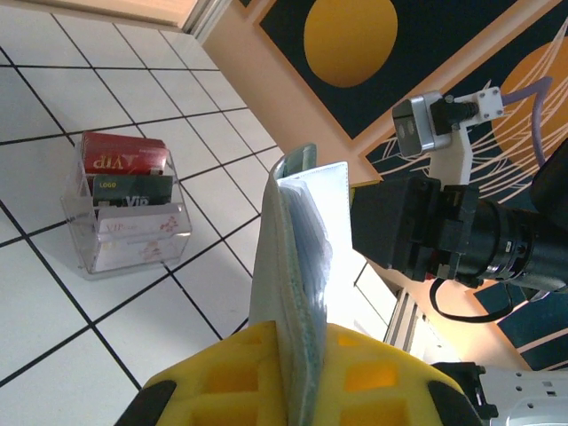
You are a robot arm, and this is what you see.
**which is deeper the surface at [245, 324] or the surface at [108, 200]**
The surface at [245, 324]

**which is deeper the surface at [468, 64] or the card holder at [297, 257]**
The surface at [468, 64]

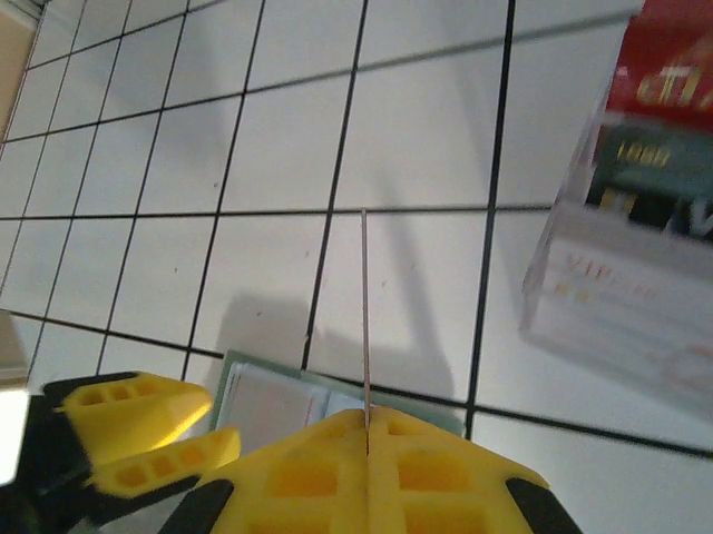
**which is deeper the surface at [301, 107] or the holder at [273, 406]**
The surface at [301, 107]

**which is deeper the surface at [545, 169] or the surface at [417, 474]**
The surface at [545, 169]

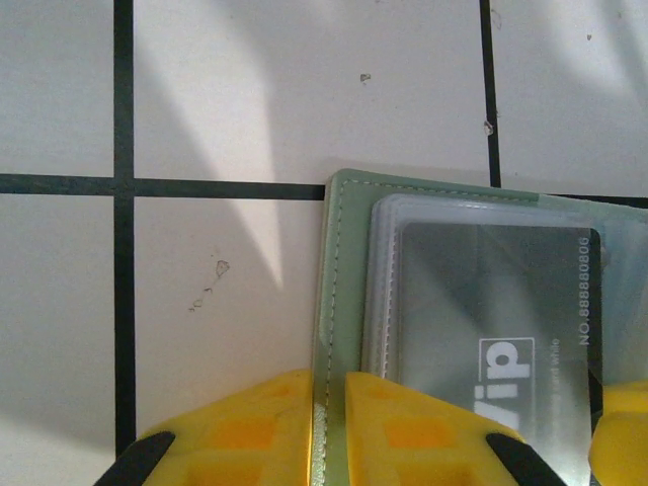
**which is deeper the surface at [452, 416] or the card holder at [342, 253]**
The card holder at [342, 253]

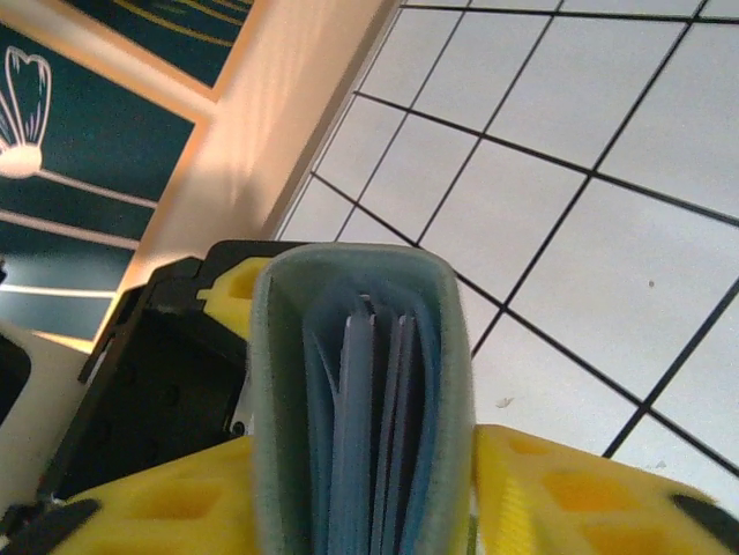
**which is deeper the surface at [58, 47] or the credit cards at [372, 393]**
The surface at [58, 47]

